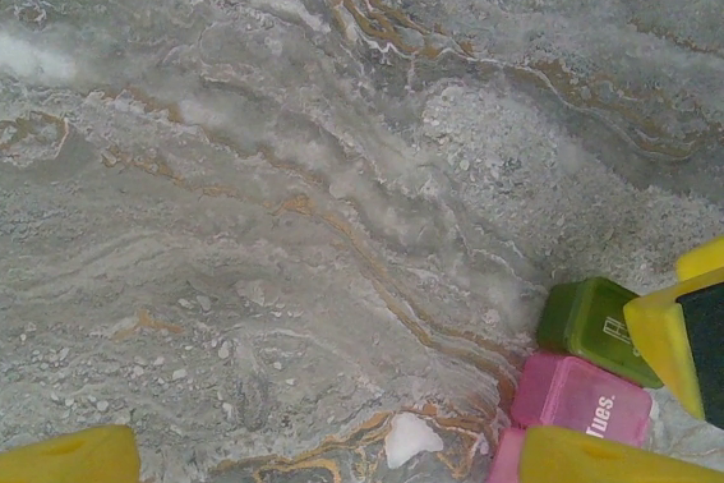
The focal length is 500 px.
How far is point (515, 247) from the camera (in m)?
0.191
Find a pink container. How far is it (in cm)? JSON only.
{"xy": [563, 391], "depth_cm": 16.6}
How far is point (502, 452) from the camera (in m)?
0.177
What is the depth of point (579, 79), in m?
0.204
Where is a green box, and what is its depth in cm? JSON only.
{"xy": [584, 316], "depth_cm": 16.8}
